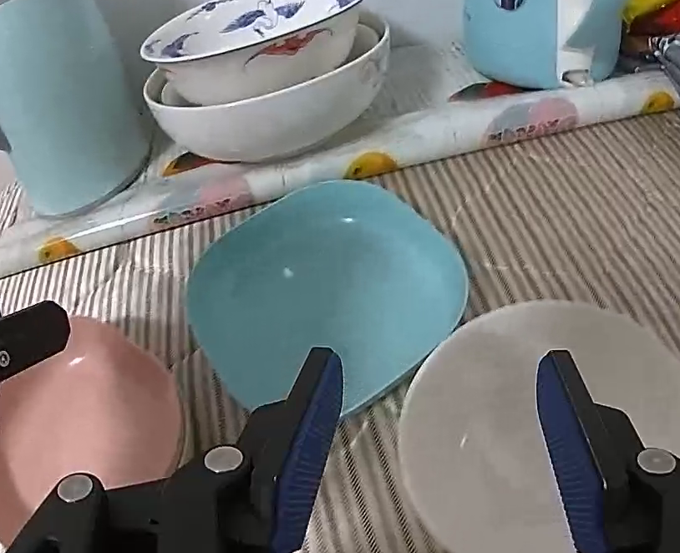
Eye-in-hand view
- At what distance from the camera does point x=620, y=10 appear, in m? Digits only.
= 0.281
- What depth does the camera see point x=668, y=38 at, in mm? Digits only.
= 329
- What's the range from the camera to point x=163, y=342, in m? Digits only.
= 0.306
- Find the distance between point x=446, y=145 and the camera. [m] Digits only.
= 0.349
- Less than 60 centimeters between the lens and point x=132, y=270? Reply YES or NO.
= YES.
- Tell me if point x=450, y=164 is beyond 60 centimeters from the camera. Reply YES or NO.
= NO.
